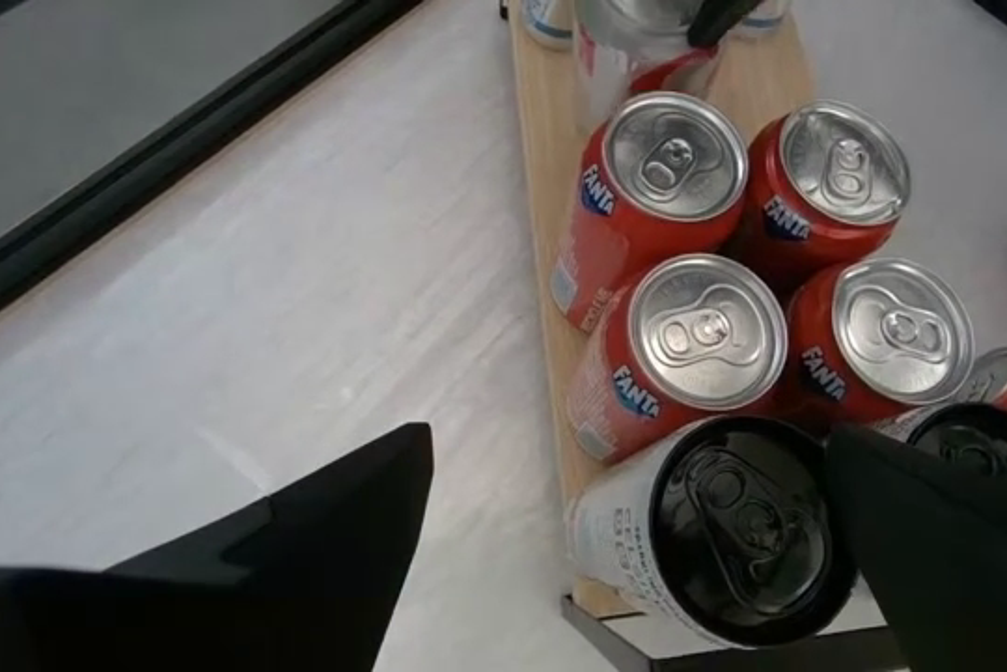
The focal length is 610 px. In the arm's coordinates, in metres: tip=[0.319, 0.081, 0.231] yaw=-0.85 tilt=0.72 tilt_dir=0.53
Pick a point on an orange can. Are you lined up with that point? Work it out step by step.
Orange can: pixel (881, 361)
Spot straight below the gripper: (517, 526)
Offset right in the picture ≈ 0.106 m
Offset up in the picture ≈ 0.044 m
Picture right, in the arm's axes = (cos(yaw), sin(yaw)) = (cos(-0.85), sin(-0.85)) = (0.660, -0.751)
Picture up, in the arm's axes = (-sin(yaw), cos(yaw)) = (0.751, 0.660)
Move = offset right · picture right + offset up · picture up = 0.106 · (0.660, -0.751) + 0.044 · (0.751, 0.660) = (0.103, -0.051) m
New position = tip + move = (0.319, 0.081) + (0.103, -0.051) = (0.422, 0.030) m
Length of the move = √(0.103² + (-0.051)²) = 0.115 m
Lined up (within 0.02 m)? 0.115 ≥ 0.02, so no
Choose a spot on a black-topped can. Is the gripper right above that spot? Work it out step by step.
Black-topped can: pixel (702, 529)
Spot straight below the gripper: (517, 526)
Offset right in the picture ≈ 0.028 m
Offset up in the picture ≈ -0.012 m
Picture right, in the arm's axes = (cos(yaw), sin(yaw)) = (cos(-0.85), sin(-0.85)) = (0.660, -0.751)
Picture up, in the arm's axes = (-sin(yaw), cos(yaw)) = (0.751, 0.660)
Move = offset right · picture right + offset up · picture up = 0.028 · (0.660, -0.751) + (-0.012) · (0.751, 0.660) = (0.009, -0.029) m
New position = tip + move = (0.319, 0.081) + (0.009, -0.029) = (0.328, 0.052) m
Length of the move = √(0.009² + (-0.029)²) = 0.030 m
Lined up (within 0.02 m)? 0.030 ≥ 0.02, so no
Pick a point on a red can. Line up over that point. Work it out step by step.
Red can: pixel (657, 211)
Spot straight below the gripper: (517, 526)
Offset right in the picture ≈ 0.031 m
Offset up in the picture ≈ 0.095 m
Picture right, in the arm's axes = (cos(yaw), sin(yaw)) = (cos(-0.85), sin(-0.85)) = (0.660, -0.751)
Picture up, in the arm's axes = (-sin(yaw), cos(yaw)) = (0.751, 0.660)
Move = offset right · picture right + offset up · picture up = 0.031 · (0.660, -0.751) + 0.095 · (0.751, 0.660) = (0.092, 0.039) m
New position = tip + move = (0.319, 0.081) + (0.092, 0.039) = (0.411, 0.120) m
Length of the move = √(0.092² + 0.039²) = 0.100 m
Lined up already (within 0.02 m)? 0.100 ≥ 0.02, so no
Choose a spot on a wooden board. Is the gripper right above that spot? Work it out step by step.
Wooden board: pixel (763, 83)
Spot straight below the gripper: (517, 526)
Offset right in the picture ≈ 0.148 m
Offset up in the picture ≈ 0.275 m
Picture right, in the arm's axes = (cos(yaw), sin(yaw)) = (cos(-0.85), sin(-0.85)) = (0.660, -0.751)
Picture up, in the arm's axes = (-sin(yaw), cos(yaw)) = (0.751, 0.660)
Move = offset right · picture right + offset up · picture up = 0.148 · (0.660, -0.751) + 0.275 · (0.751, 0.660) = (0.304, 0.070) m
New position = tip + move = (0.319, 0.081) + (0.304, 0.070) = (0.623, 0.151) m
Length of the move = √(0.304² + 0.070²) = 0.312 m
Lined up (within 0.02 m)? 0.312 ≥ 0.02, so no
